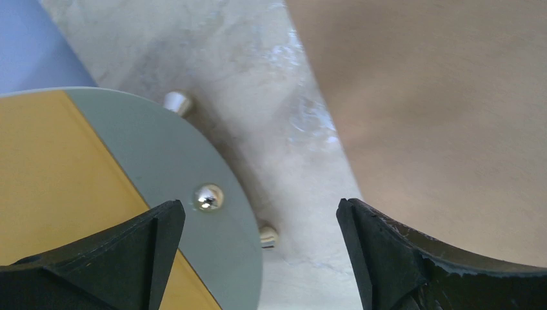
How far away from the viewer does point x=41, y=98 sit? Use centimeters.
16.1 cm.
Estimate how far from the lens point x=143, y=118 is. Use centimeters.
19.9 cm.
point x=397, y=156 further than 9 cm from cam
Yes.
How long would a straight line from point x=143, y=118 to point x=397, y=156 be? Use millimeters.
182 mm.
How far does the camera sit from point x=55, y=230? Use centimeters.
14.4 cm.
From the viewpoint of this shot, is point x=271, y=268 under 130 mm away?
No.
